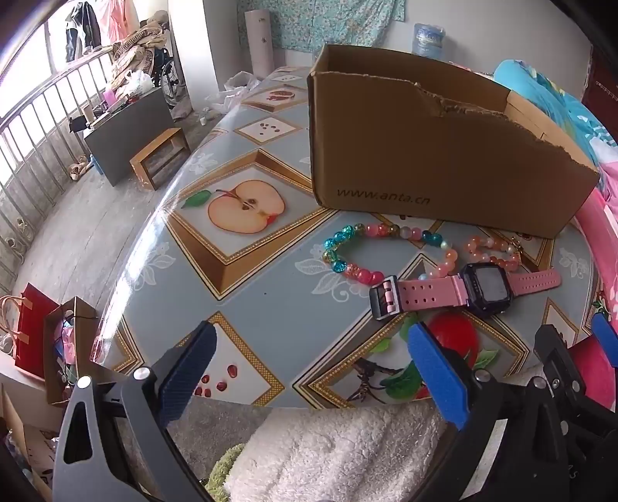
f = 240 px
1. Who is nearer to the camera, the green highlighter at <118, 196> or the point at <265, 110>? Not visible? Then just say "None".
None
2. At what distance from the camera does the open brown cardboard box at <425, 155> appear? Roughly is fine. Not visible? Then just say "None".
13 centimeters.
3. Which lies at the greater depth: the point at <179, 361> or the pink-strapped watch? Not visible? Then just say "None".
The pink-strapped watch.
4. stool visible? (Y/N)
Y.
